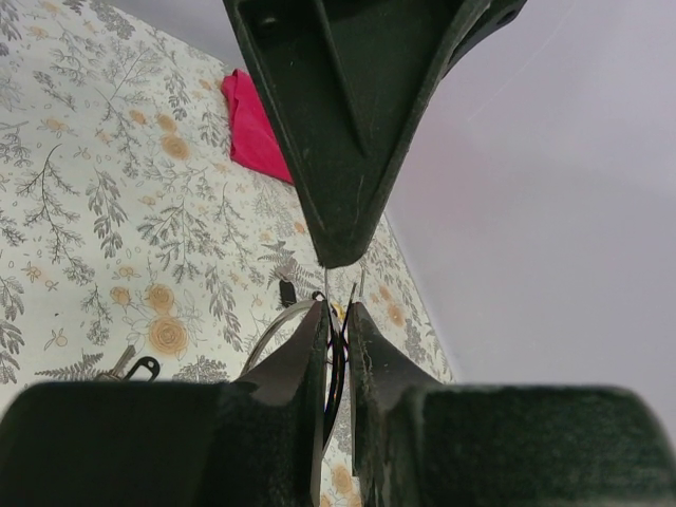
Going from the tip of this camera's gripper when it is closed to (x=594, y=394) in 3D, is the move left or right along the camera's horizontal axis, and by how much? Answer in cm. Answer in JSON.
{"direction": "right", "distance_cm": 2.2}

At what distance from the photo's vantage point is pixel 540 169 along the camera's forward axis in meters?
0.711

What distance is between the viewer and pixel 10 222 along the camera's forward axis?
34.7cm

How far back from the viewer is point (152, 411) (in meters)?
0.033

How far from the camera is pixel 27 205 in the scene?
365 mm

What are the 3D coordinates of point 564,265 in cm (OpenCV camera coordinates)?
(36.6, 1.2, 67.5)

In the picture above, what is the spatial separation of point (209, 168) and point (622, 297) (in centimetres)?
63.3

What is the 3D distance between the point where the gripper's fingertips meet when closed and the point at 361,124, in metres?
0.065

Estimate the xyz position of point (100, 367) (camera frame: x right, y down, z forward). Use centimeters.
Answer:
(-20.1, 9.1, 34.3)

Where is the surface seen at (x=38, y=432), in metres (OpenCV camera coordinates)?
(-0.025, 0.014, 0.033)

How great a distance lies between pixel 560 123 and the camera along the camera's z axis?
2.280ft

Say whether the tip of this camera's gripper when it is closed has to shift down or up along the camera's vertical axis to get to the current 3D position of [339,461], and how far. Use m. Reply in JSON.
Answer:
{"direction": "down", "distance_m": 0.032}

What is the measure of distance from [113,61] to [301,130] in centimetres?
54.3

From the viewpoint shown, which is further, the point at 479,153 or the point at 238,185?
the point at 479,153

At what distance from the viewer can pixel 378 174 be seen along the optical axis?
12.2cm

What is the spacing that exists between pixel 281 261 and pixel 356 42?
47.0 cm

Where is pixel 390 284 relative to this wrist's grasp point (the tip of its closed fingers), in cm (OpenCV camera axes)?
(8.9, 2.9, 60.6)

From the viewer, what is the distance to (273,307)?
51.7 centimetres

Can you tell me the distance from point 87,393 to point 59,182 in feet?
1.474

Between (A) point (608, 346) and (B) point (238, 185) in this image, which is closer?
(B) point (238, 185)

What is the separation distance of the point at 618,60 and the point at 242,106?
60.0cm

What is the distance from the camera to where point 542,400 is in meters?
0.033

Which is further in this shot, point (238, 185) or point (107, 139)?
point (238, 185)

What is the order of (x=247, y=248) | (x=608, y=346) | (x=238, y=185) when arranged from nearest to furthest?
(x=247, y=248) < (x=238, y=185) < (x=608, y=346)

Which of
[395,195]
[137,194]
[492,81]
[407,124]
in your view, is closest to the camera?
[407,124]

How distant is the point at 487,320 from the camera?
0.752 m

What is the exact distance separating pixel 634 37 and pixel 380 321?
0.592 metres
